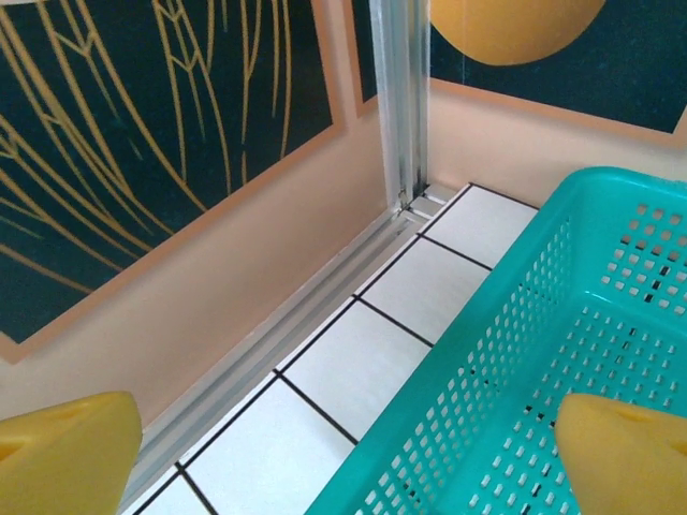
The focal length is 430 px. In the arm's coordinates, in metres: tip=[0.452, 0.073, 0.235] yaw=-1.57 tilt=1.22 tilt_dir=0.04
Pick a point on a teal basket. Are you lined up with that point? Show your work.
Teal basket: at (505, 321)
Where the gripper would land if lowered straight down: below the image
Gap right in the image ≈ 0.087 m
Gap up in the image ≈ 0.118 m
Image right, in the arm's axes = (cos(yaw), sin(yaw)) = (cos(-1.57), sin(-1.57)) = (0.001, -1.000)
Image up, in the arm's axes = (-sin(yaw), cos(yaw)) = (1.000, 0.001)
Move = gap right * image right + gap up * image up = 0.087 * (0.001, -1.000) + 0.118 * (1.000, 0.001) = (0.118, -0.087) m
Goal = tip + move = (0.452, 0.073) + (0.118, -0.087) = (0.570, -0.014) m
Length of the move = sqrt(0.118^2 + (-0.087)^2) = 0.147 m
Lined up (within 0.02 m)? 0.147 >= 0.02, so no
